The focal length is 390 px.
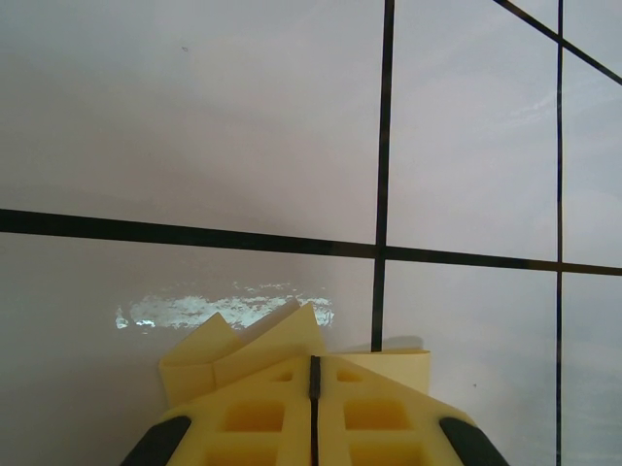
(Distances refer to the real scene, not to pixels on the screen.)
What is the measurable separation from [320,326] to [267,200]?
1.37 inches

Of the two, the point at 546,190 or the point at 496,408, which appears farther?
the point at 546,190

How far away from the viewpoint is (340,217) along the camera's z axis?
10.3 cm

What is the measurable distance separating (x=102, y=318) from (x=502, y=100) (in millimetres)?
149

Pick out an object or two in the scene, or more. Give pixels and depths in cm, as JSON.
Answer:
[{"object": "folded paper", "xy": [255, 342], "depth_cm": 8.9}]

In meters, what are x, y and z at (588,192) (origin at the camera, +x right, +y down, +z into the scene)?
(0.130, -0.020, 0.177)

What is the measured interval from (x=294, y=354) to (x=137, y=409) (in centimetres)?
3.6

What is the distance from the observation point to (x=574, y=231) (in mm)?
168

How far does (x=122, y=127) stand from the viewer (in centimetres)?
7.7

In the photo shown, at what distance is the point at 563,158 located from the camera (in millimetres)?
166

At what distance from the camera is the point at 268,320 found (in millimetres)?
91

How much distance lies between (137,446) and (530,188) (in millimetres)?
156

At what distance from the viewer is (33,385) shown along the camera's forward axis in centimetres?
6.8

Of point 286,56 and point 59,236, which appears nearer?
point 59,236

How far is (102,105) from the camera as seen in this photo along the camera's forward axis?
0.075m

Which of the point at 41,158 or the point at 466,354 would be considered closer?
the point at 41,158

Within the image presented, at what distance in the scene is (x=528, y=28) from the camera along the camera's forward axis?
0.510 feet

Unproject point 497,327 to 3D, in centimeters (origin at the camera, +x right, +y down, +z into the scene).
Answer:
(6.7, 3.3, 13.7)
